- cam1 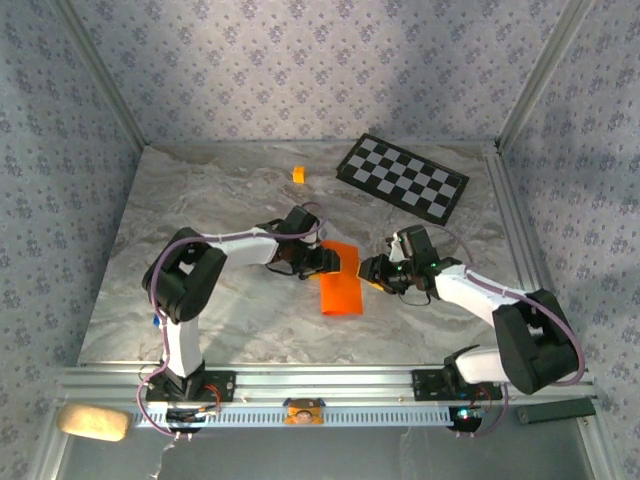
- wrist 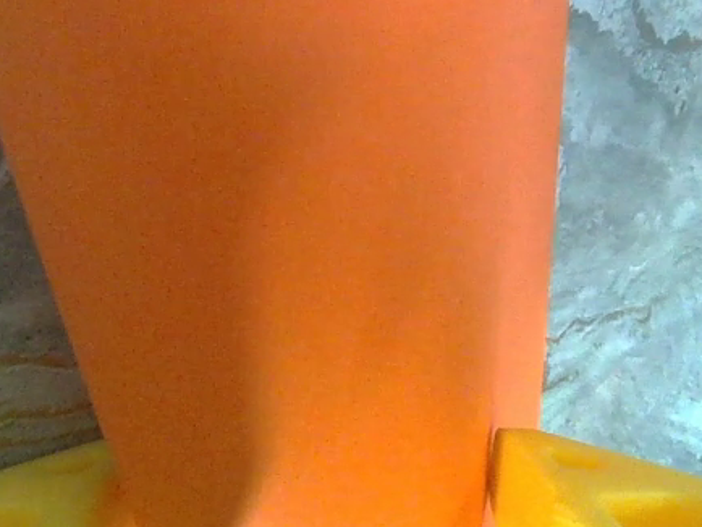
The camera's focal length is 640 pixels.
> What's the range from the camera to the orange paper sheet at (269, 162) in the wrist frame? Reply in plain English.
It's roughly 7.7cm from the lens.
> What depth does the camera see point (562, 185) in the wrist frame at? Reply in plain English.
It's 14.1cm away.
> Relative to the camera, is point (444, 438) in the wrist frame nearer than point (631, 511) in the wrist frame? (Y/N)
N.
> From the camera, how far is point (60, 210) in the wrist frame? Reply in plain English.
It's about 7.1cm away.
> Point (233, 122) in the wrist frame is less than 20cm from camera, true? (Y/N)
Y.
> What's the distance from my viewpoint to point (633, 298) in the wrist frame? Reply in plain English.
The camera is 18.6cm from point (633, 298) in the wrist frame.
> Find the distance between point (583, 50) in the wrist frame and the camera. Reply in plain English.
It's about 12.9cm away.
